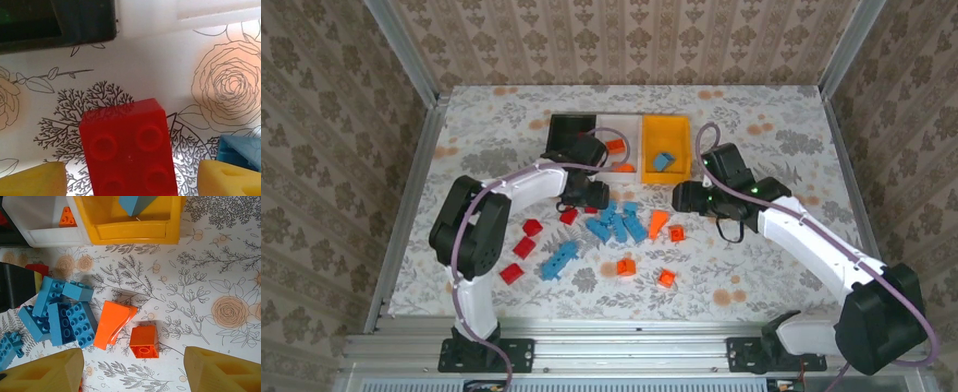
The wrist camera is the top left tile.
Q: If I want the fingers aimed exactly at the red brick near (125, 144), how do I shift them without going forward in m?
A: 0.002 m left and 0.013 m up, then it's aligned.
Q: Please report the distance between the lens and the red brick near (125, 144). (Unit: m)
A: I'd estimate 0.088 m.
